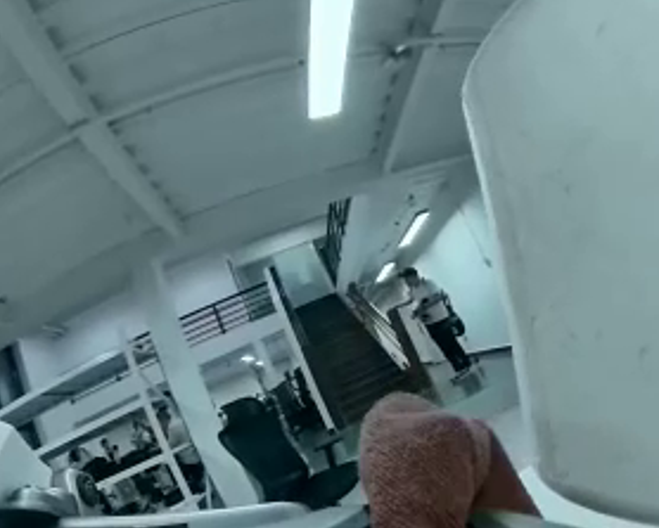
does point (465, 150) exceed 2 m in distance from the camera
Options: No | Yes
Yes
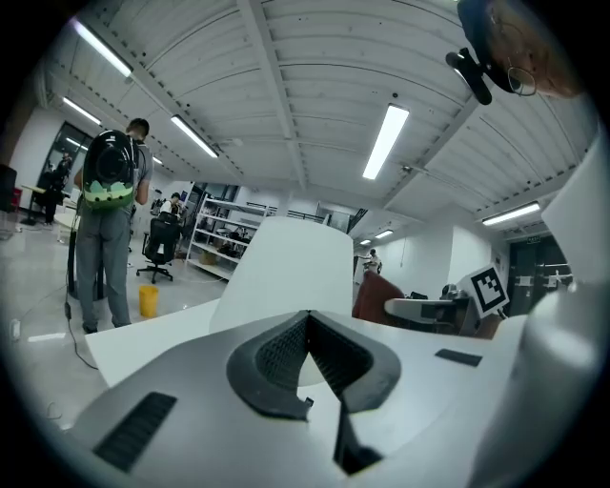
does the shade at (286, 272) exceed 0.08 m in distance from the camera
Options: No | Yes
Yes
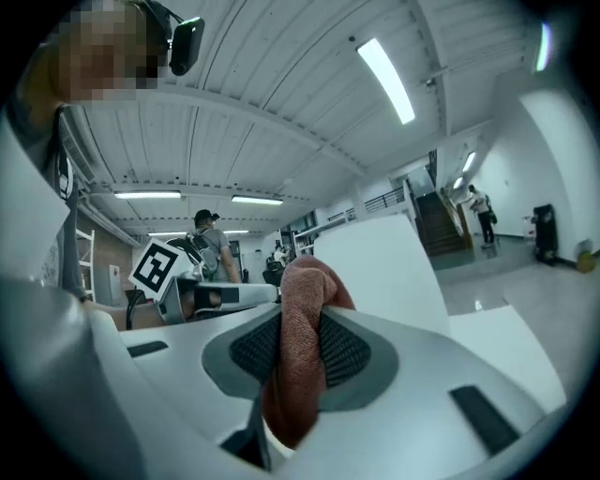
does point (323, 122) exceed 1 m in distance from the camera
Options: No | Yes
Yes
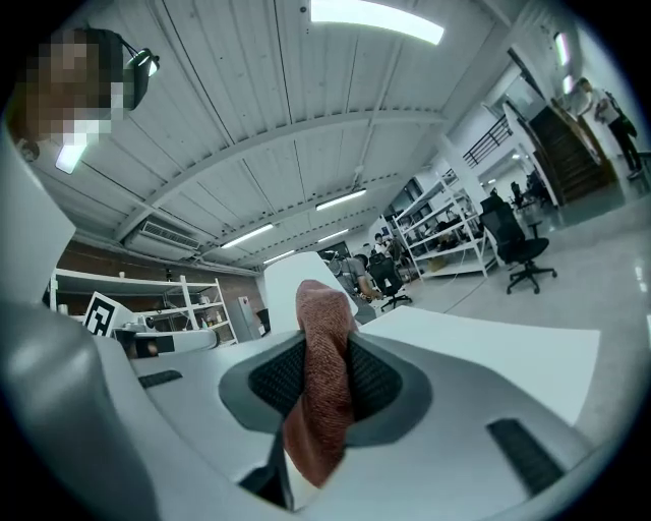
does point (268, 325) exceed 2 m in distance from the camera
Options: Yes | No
Yes
